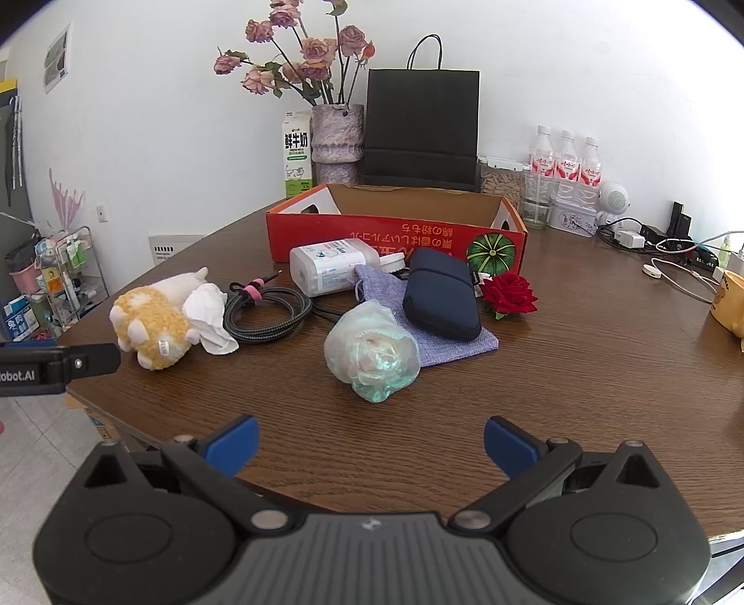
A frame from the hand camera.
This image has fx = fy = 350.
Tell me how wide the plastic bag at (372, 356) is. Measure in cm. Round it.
6 cm.

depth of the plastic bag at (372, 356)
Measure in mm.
218 mm.

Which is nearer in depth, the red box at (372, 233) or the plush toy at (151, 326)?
The plush toy.

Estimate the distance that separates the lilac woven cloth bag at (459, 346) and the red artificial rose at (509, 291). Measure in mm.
91 mm.

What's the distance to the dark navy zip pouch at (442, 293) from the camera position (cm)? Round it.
30 cm.

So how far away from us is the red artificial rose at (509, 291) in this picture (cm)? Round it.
32 cm.

